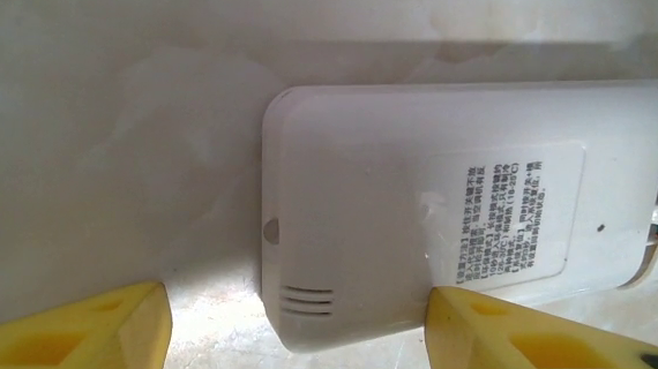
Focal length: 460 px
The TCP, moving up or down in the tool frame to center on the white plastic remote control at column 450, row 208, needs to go 2.1 cm up.
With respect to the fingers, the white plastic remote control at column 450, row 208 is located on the right.
